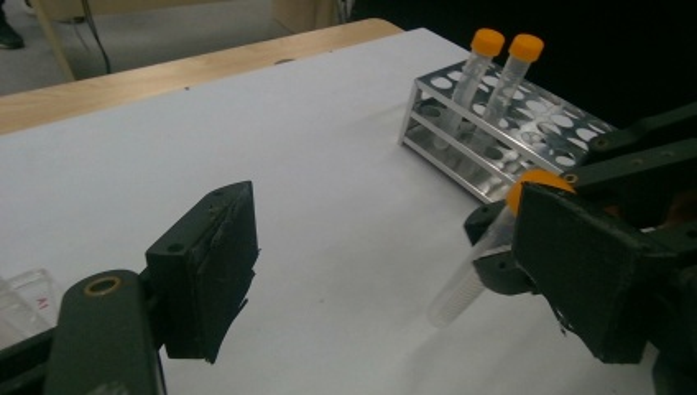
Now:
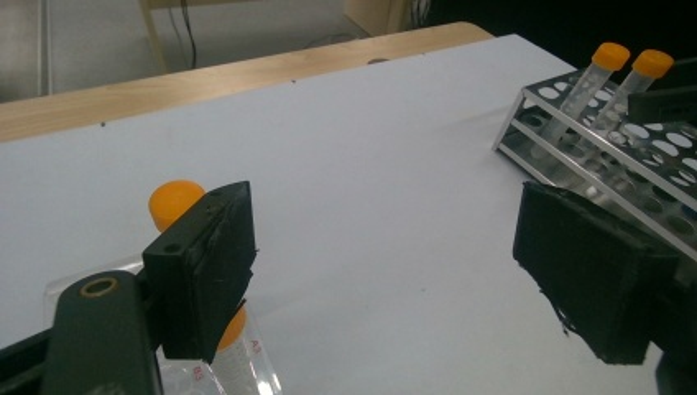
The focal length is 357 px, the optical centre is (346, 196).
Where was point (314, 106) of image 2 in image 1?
[208, 113]
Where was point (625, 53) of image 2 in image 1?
[500, 38]
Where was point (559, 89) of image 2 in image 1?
[453, 79]
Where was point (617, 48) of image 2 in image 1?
[491, 34]
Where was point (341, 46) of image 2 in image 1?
[245, 49]
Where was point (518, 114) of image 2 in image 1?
[417, 106]
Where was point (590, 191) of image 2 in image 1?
[493, 181]
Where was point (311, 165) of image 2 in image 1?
[201, 179]
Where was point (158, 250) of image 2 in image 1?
on the gripper
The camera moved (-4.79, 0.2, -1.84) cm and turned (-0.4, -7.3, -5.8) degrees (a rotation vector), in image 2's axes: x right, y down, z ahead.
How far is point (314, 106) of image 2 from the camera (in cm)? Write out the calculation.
Same point in image 1: (208, 113)
Lens distortion: small
Corrected for the turn = (208, 113) rotated by (0.4, 7.3, 5.8) degrees = (267, 103)
Shift in x = 267 - 314 = -47 px
Pixels from centre = 267 - 346 = -79 px
Depth = (focal length · move right - pixels from centre · move ahead) / shift = (357 · (-4.79) - (-79) · (-1.84)) / (-47) = (-1710.03 - 145.36) / (-47) = -1855.39 / (-47) = 39.5 cm
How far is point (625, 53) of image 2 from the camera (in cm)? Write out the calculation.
Same point in image 1: (500, 38)
Lens distortion: small
Corrected for the turn = (500, 38) rotated by (0.4, 7.3, 5.8) degrees = (575, 44)
Shift in x = 575 - 625 = -50 px
Pixels from centre = 575 - 346 = 229 px
Depth = (focal length · move right - pixels from centre · move ahead) / shift = (357 · (-4.79) - 229 · (-1.84)) / (-50) = (-1710.03 - (-421.36)) / (-50) = -1288.67 / (-50) = 25.8 cm
